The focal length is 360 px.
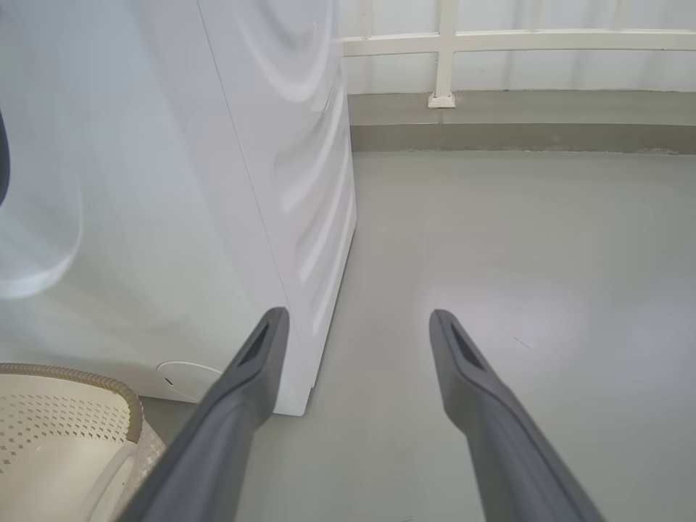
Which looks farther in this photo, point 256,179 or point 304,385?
point 304,385

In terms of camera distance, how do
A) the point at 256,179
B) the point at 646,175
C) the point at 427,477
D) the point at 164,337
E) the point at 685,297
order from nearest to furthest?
the point at 256,179 → the point at 164,337 → the point at 427,477 → the point at 685,297 → the point at 646,175

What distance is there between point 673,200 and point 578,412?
54.4 centimetres

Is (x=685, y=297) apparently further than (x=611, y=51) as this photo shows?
No

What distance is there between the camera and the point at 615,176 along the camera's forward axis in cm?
74.6

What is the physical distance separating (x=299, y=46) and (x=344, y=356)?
0.37 meters

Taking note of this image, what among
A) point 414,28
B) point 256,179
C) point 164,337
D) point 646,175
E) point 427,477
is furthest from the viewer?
point 414,28

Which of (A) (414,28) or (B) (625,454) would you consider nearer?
(B) (625,454)

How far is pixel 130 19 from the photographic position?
148mm

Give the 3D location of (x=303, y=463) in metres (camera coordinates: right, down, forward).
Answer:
(-0.050, 0.228, 0.396)

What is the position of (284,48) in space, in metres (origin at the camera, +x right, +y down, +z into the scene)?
(-0.053, -0.179, 0.294)

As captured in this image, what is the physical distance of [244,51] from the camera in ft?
0.76

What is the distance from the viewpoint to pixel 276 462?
40.1cm

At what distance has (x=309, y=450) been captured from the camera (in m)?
0.41

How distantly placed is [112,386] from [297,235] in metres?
0.23

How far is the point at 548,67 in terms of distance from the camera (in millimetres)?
910

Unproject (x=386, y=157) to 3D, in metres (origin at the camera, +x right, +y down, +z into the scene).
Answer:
(0.098, -0.260, 0.892)

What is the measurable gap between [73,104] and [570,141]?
3.123ft

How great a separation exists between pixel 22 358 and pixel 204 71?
47.1cm

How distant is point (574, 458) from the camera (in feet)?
1.20

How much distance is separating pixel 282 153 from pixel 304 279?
0.461ft

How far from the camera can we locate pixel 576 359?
449 millimetres

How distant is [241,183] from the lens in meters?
0.24
